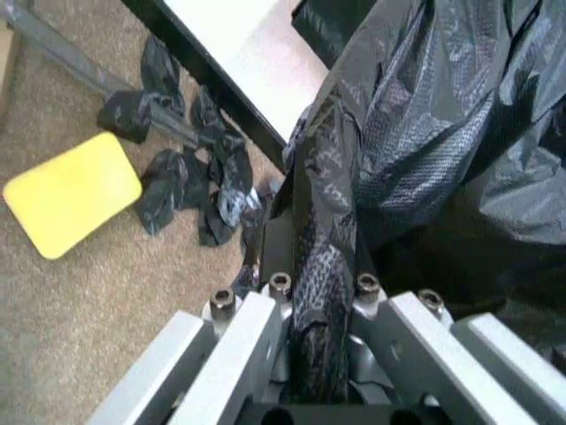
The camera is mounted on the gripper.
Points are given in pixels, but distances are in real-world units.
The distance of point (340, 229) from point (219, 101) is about 0.403 meters.
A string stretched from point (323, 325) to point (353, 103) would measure 0.072 meters.
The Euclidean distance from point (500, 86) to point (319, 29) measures 0.175 meters.
